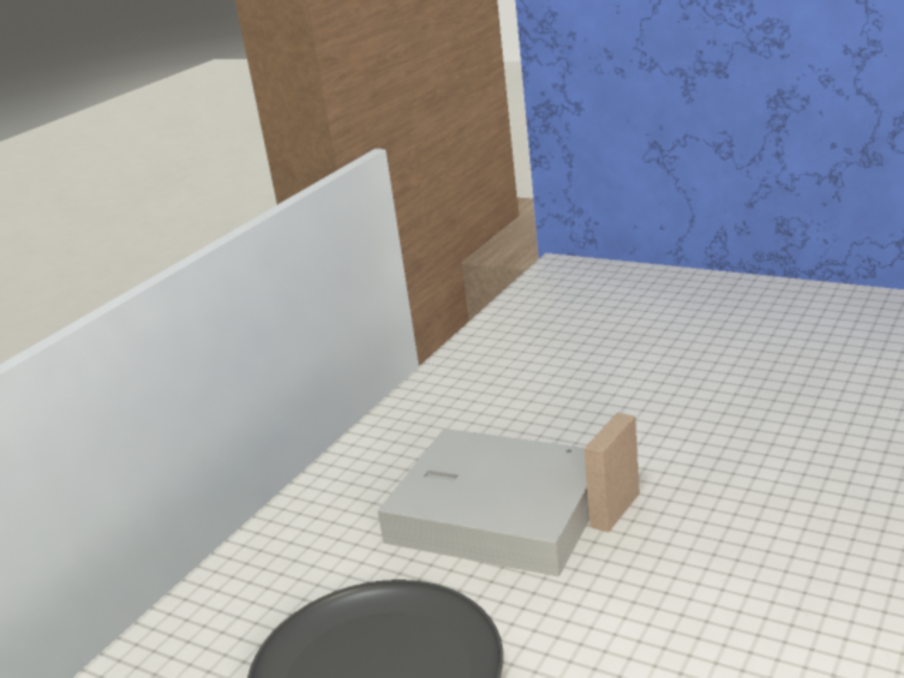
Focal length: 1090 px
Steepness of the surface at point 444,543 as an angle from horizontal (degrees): 90
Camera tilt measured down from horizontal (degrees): 27
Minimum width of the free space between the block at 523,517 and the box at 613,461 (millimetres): 4
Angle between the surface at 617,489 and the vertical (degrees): 0
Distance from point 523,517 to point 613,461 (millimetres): 98
